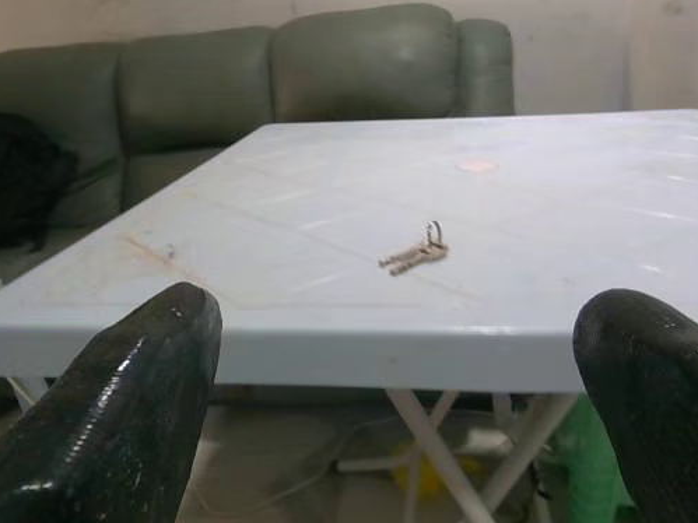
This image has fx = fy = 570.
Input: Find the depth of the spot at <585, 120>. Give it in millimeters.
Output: It's 870 mm away.
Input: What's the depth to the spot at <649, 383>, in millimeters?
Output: Estimated at 77 mm.
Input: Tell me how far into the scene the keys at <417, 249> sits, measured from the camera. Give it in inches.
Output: It's 17.2 in away.
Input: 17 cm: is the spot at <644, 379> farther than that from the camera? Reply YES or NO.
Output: NO
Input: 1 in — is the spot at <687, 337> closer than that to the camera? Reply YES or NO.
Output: NO
